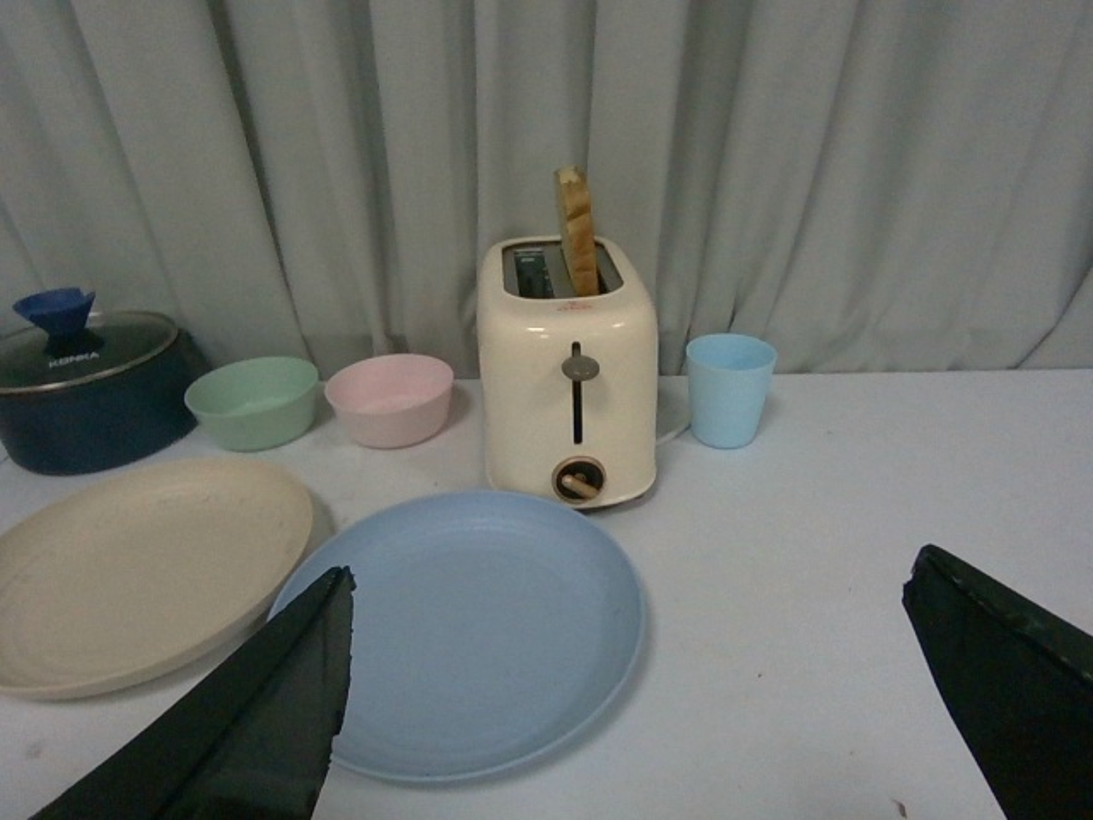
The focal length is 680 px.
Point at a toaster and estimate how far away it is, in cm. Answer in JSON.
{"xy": [567, 359], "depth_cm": 44.5}
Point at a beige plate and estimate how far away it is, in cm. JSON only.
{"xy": [154, 564], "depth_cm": 48.1}
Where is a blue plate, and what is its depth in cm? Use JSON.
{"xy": [499, 607], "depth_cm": 43.8}
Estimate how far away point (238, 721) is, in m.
0.07
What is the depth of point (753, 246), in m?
0.63
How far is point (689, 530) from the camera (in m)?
0.51
